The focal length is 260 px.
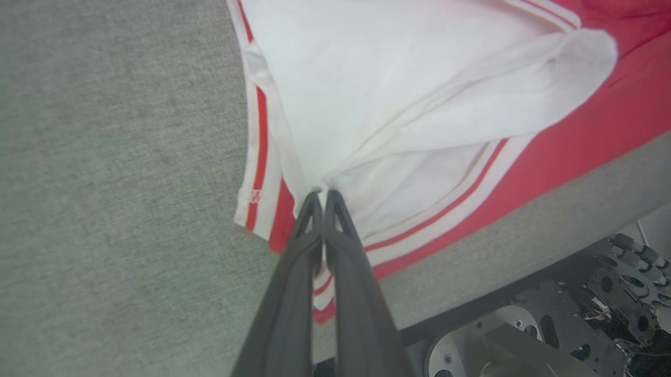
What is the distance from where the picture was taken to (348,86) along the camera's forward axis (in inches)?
4.42

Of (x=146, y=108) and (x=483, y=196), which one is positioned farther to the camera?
(x=483, y=196)

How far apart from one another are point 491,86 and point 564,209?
3.72 inches

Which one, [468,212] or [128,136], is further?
[468,212]

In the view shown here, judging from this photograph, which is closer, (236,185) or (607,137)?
(236,185)

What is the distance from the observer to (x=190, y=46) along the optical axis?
4.23 inches

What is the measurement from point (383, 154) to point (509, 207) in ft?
0.27

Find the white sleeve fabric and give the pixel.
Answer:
[419,79]

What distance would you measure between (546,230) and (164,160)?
20.5 centimetres

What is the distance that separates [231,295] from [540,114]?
0.17 metres

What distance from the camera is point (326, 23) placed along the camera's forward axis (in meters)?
0.11

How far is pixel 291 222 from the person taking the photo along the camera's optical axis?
114 mm

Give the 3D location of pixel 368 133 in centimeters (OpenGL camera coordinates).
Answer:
(1.4, 2.0, -11.3)

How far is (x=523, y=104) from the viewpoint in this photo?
12.3 centimetres

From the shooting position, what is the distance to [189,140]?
0.354 ft

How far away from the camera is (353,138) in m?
0.11

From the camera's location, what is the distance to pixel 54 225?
0.10 meters

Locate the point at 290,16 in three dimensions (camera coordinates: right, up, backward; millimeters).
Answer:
(-20, 71, -110)
